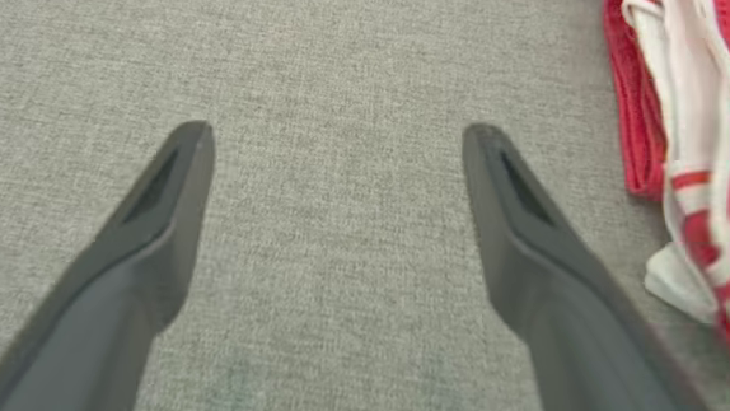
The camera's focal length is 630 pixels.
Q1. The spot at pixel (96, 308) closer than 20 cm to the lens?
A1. Yes.

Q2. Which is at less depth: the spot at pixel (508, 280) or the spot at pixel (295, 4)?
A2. The spot at pixel (508, 280).

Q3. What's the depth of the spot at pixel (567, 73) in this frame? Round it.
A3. About 21 cm.

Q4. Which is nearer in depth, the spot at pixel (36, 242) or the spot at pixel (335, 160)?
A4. The spot at pixel (36, 242).

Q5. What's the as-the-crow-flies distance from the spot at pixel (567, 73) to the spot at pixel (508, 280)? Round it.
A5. About 15 cm.

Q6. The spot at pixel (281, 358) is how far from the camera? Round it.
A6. About 15 cm.

